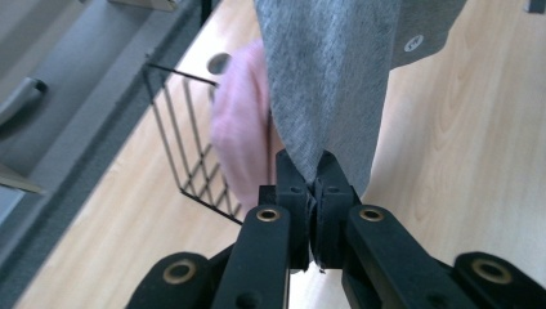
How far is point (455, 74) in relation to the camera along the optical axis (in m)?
0.397

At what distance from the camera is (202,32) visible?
55.3 centimetres

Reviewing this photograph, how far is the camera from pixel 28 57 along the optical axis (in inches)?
42.45

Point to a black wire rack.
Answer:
[187,147]

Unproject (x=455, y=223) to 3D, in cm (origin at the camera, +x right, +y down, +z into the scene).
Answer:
(21.3, 8.1, 32.2)

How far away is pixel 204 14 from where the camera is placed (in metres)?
1.413

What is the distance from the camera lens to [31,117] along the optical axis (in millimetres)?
1467

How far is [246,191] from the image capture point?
0.298m

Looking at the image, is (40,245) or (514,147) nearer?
(514,147)

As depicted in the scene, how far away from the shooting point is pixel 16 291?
3.567 feet

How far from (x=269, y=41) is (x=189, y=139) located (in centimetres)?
40.7

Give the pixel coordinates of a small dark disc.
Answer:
[220, 62]

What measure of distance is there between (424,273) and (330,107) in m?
0.054

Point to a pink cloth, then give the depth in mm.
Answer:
(237, 143), 241 mm

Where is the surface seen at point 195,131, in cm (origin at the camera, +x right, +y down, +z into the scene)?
(-12.6, -3.6, 45.6)

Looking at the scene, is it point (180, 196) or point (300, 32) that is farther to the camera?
point (180, 196)

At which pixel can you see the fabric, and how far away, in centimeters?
[329, 77], 8.5 centimeters

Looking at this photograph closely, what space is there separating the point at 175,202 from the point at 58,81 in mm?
1601

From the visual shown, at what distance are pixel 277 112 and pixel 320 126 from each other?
0.017 metres

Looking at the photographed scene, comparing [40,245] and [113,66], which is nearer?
[40,245]

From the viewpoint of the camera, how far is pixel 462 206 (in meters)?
0.327
